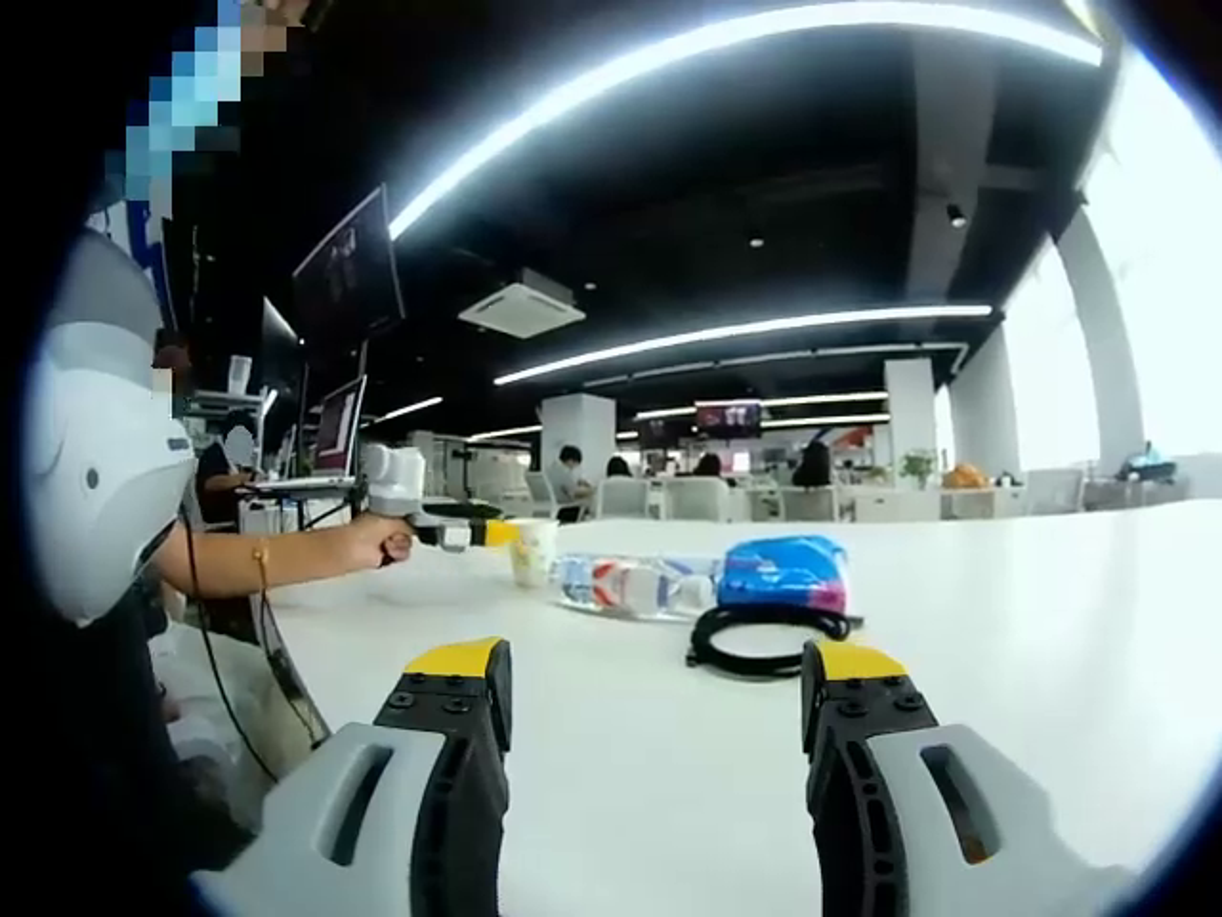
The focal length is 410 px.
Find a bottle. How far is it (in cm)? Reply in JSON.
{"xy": [621, 587], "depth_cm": 38.7}
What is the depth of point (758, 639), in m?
0.320
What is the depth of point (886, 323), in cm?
410.3
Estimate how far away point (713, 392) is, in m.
5.606
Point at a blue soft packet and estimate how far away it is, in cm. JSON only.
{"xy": [799, 572], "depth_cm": 38.4}
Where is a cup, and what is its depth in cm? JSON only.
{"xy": [531, 553], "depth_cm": 50.1}
